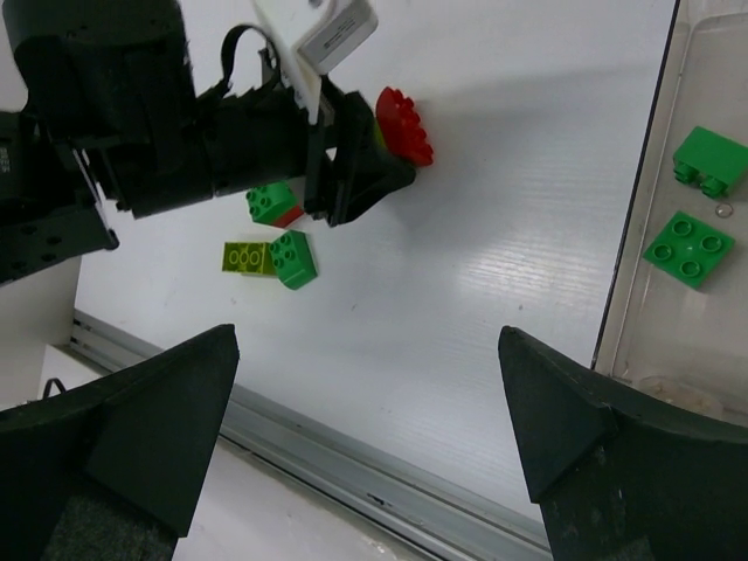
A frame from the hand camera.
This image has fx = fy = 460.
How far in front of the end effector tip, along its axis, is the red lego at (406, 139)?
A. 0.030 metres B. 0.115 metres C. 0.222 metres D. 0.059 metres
C

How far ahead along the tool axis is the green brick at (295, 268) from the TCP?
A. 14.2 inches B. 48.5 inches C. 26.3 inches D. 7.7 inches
D

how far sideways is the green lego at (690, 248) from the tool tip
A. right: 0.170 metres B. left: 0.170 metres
A

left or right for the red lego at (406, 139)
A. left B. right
B

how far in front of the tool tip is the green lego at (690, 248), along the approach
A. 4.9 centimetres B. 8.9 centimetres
B

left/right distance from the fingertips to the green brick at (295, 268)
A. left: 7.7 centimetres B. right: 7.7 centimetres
A

